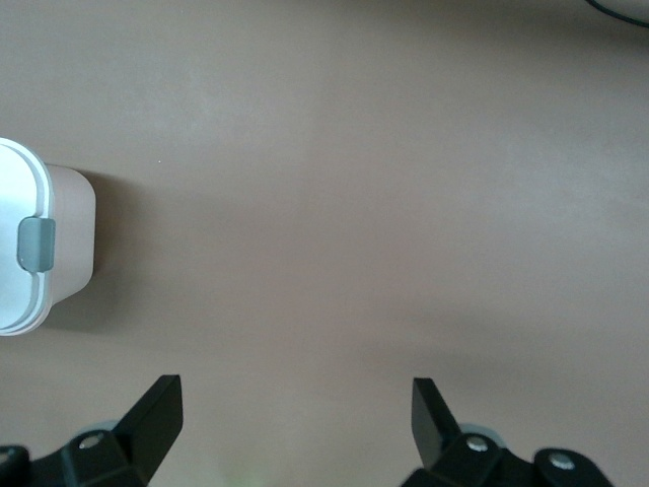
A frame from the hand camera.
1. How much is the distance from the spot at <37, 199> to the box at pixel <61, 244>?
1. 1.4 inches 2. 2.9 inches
2
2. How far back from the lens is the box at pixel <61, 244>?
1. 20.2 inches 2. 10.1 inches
1
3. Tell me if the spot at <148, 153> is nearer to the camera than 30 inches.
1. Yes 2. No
1
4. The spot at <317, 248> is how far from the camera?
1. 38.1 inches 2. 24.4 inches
2
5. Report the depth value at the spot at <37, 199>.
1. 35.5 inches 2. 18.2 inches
2
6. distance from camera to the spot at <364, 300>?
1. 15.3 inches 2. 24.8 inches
2
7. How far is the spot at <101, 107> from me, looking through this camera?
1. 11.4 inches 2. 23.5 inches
2
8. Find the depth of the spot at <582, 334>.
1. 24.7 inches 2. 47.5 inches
1
